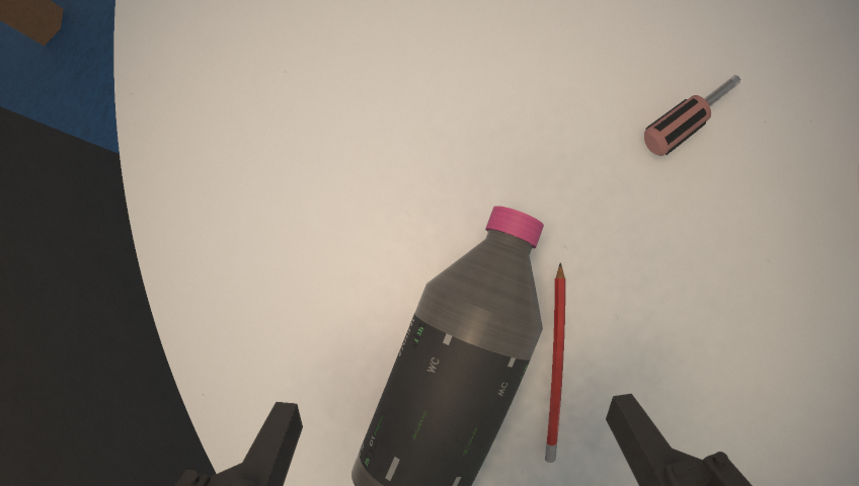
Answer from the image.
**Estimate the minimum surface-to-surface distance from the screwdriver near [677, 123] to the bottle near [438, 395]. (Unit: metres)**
0.105

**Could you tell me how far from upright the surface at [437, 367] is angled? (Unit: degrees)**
68

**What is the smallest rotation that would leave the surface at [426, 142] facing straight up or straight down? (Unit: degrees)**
0

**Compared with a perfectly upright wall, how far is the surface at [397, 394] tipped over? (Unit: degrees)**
42

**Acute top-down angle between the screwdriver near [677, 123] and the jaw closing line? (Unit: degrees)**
34

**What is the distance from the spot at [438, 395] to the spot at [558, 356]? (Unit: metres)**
0.095

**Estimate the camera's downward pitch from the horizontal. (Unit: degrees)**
83

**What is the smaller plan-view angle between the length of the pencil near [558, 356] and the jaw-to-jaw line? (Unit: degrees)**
89

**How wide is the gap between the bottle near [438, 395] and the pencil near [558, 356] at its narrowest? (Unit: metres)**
0.022

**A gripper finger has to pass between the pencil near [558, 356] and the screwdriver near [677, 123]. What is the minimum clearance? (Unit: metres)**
0.103

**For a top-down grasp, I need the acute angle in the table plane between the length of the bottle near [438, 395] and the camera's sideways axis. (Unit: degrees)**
68

